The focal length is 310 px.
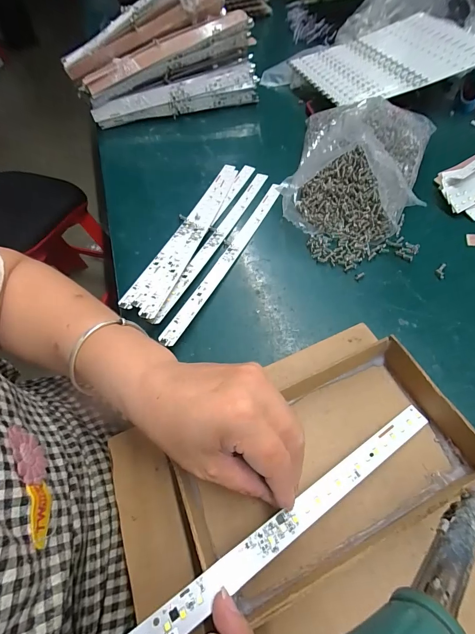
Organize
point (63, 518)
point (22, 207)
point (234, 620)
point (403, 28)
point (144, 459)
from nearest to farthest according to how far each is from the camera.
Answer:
point (234, 620), point (63, 518), point (144, 459), point (403, 28), point (22, 207)

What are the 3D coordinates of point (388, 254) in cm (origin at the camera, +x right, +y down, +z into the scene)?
(18.0, -7.3, 35.7)

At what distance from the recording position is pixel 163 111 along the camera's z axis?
0.573 metres

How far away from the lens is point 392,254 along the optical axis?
1.173 feet

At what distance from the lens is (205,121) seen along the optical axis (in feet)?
1.939

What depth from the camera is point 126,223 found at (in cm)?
42.4

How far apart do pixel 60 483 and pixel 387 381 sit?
271 millimetres

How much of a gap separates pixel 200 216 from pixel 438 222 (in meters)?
0.306

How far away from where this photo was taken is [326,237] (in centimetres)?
37.5

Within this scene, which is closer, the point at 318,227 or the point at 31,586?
the point at 31,586

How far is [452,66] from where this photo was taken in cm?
50.3

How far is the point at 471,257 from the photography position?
0.348 metres

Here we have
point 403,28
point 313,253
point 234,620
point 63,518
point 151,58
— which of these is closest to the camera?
point 234,620

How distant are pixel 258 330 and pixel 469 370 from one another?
0.198 m

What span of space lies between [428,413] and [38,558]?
28.3 cm

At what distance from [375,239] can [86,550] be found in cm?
40.7

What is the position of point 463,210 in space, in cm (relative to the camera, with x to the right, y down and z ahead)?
(28.5, -13.4, 37.6)

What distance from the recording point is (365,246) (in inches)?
14.15

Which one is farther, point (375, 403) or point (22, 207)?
point (22, 207)

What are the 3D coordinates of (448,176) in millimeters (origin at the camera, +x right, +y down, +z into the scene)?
(277, -184, 391)

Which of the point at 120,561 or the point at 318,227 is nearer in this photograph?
the point at 120,561

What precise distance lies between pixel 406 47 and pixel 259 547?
820mm

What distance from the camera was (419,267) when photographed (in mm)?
346
